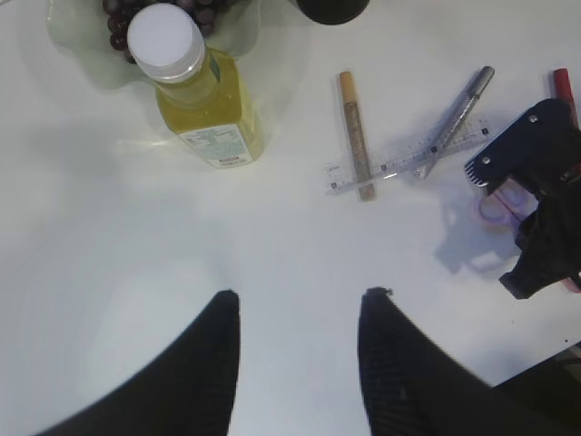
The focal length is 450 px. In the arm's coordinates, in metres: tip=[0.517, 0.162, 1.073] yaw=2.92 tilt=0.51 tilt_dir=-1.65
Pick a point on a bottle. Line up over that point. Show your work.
Bottle: pixel (204, 104)
Spot straight below the gripper: (319, 282)
Gap right in the image ≈ -0.074 m
Gap up in the image ≈ 0.121 m
Image right, in the arm's axes = (cos(yaw), sin(yaw)) = (cos(2.92), sin(2.92)) = (-0.976, 0.220)
Image up, in the arm's axes = (-sin(yaw), cos(yaw)) = (-0.220, -0.976)
Move = gap right × image right + gap up × image up = -0.074 × (-0.976, 0.220) + 0.121 × (-0.220, -0.976) = (0.046, -0.134) m
Goal = tip + move = (0.517, 0.162) + (0.046, -0.134) = (0.563, 0.028) m
Length of the move = √(0.046² + (-0.134)²) = 0.142 m
Lined up to begin with (within 0.02 m)? 0.142 ≥ 0.02, so no
